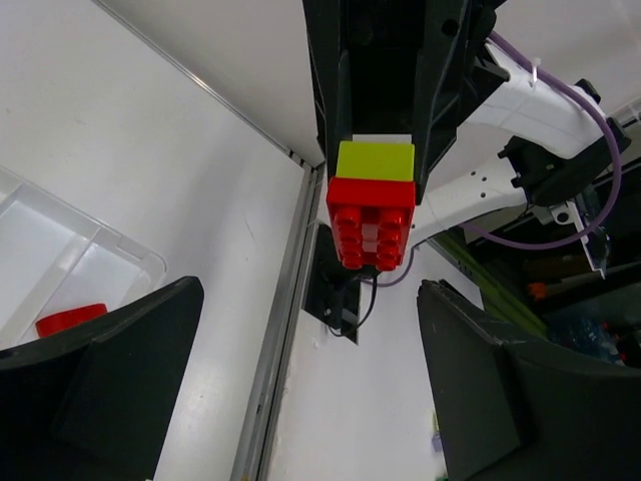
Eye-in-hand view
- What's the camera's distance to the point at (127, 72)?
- 59.3 centimeters
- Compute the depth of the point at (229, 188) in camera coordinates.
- 62.9 centimeters
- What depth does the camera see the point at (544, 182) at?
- 47.2 centimeters
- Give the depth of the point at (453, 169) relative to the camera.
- 83.9 centimeters
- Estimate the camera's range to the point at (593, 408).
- 5.1 centimeters
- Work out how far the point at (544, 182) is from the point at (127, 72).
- 60.7 centimeters
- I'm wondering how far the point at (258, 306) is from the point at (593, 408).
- 52.8 centimeters
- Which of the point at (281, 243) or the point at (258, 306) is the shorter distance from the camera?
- the point at (258, 306)
